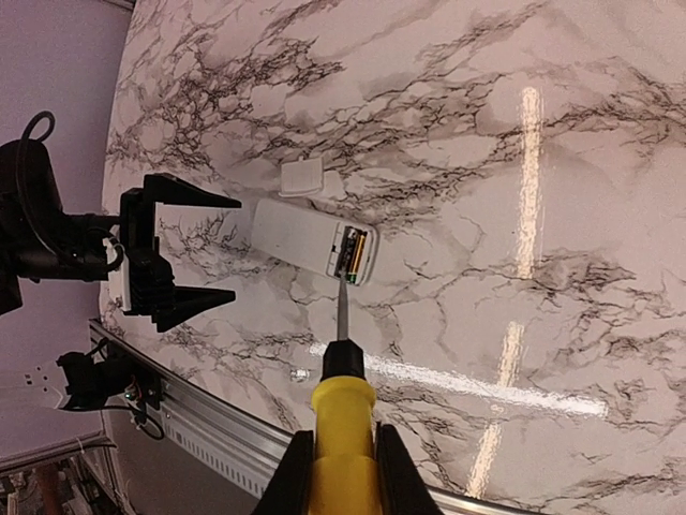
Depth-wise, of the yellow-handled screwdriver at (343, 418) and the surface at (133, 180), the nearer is the yellow-handled screwdriver at (343, 418).
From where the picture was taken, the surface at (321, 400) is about 97 mm away.
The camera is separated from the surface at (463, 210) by 273 mm.
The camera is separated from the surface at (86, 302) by 687 mm.
